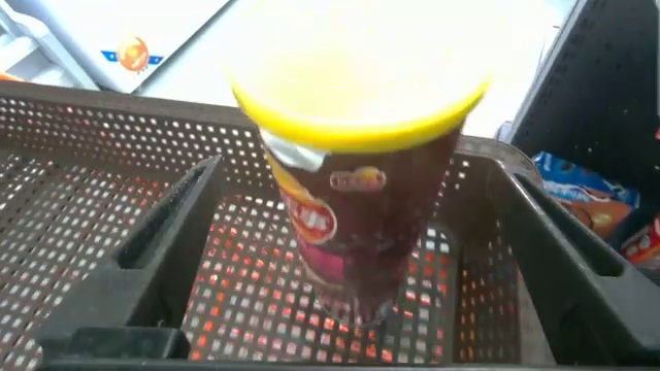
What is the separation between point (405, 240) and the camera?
12.2cm

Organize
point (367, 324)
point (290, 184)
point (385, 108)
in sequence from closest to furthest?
point (385, 108), point (290, 184), point (367, 324)

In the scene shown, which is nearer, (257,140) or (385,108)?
(385,108)

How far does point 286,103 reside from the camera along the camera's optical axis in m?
0.07

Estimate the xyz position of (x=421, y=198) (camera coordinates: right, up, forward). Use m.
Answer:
(0.027, -0.002, 0.100)

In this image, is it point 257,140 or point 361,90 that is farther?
point 257,140

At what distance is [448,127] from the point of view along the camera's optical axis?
0.07 meters

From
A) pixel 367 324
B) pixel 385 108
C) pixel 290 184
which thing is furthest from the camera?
pixel 367 324

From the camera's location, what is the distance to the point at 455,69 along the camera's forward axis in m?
0.07

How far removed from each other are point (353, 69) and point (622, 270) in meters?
0.08

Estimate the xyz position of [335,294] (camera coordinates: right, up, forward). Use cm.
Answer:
(0.3, -5.3, 17.1)

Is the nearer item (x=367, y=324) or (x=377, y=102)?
(x=377, y=102)

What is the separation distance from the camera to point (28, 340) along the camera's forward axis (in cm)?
26.6

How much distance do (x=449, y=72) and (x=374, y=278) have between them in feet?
0.31

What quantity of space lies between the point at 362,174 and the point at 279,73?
3.0 centimetres

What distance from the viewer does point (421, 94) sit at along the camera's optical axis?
71 millimetres

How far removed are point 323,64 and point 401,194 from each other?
3.9cm

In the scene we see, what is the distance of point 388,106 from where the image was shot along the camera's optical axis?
0.229ft

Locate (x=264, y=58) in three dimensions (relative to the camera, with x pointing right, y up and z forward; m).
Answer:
(-0.015, 0.031, 0.079)

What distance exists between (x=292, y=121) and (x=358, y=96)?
15mm

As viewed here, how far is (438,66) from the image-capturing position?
2.92 inches

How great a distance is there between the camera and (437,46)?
0.254 feet
